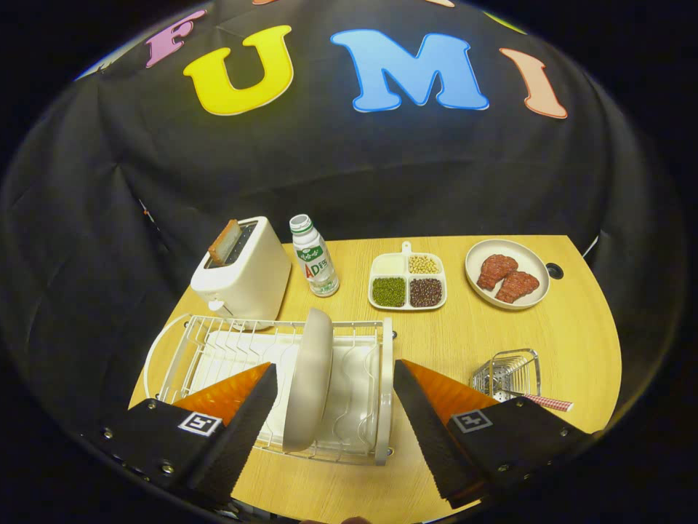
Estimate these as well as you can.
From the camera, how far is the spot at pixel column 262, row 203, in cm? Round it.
Around 64 cm.
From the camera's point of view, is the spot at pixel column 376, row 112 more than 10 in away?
Yes.
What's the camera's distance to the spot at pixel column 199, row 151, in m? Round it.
Around 0.50 m.
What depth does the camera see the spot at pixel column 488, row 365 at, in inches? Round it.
Around 10 in.
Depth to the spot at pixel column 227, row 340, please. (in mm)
Around 418 mm.
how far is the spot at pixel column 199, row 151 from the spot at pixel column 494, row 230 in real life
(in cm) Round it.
Around 93 cm.
